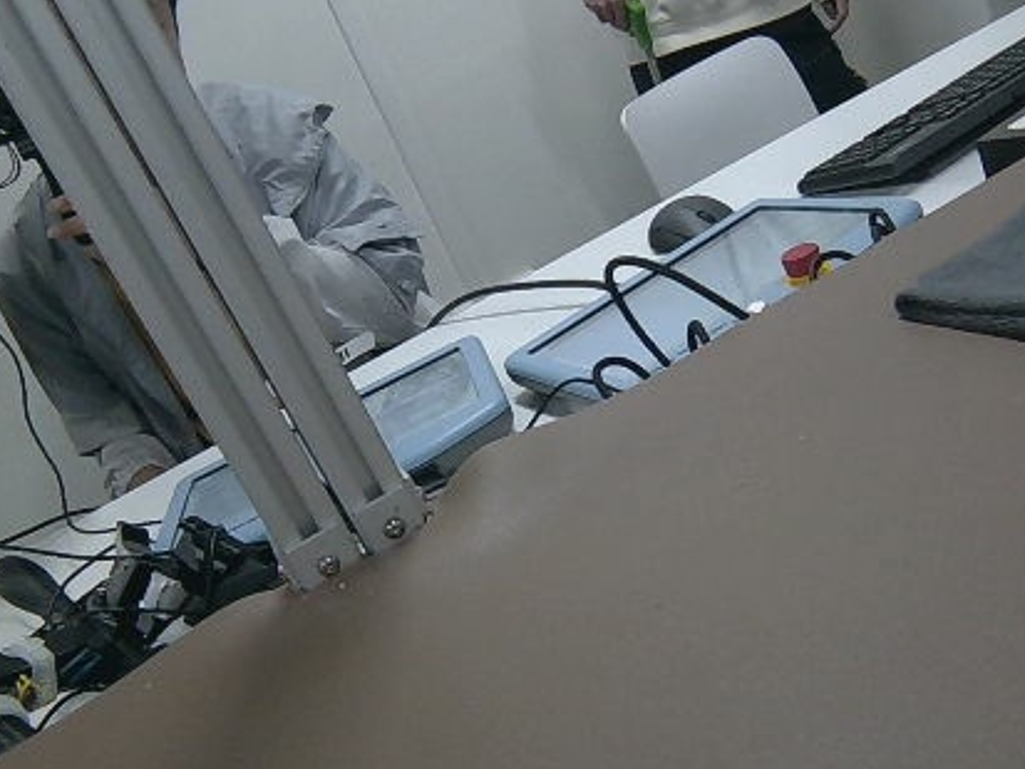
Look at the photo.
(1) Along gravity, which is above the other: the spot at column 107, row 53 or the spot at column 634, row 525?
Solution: It's the spot at column 107, row 53.
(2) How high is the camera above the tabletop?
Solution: It's 0.211 m up.
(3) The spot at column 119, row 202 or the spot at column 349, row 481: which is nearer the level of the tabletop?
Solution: The spot at column 349, row 481 is lower.
